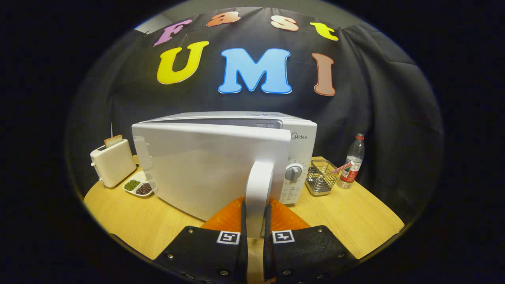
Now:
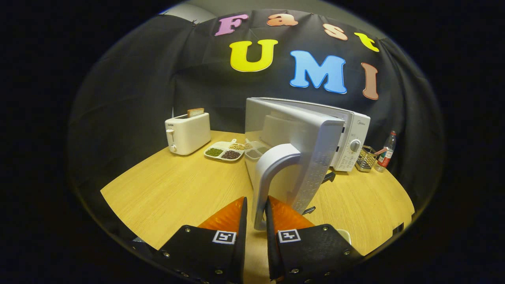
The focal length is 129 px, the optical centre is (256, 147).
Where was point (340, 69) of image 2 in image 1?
[283, 63]
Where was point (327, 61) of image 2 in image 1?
[265, 56]
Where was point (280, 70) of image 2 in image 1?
[209, 76]
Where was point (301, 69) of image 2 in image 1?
[232, 70]
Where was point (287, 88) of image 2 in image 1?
[216, 97]
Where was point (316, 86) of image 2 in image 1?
[251, 88]
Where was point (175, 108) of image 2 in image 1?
[113, 131]
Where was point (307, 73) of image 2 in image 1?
[239, 75]
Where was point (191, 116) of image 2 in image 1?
[108, 146]
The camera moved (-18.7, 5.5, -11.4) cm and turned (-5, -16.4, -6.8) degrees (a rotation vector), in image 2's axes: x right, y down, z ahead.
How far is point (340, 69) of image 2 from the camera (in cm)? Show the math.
Match in image 1: (283, 63)
Lens distortion: too large to triangulate
Estimated depth ≈ 50.4 cm
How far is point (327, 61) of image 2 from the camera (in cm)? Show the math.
Match in image 1: (265, 56)
Lens distortion: too large to triangulate
Estimated depth ≈ 50.9 cm
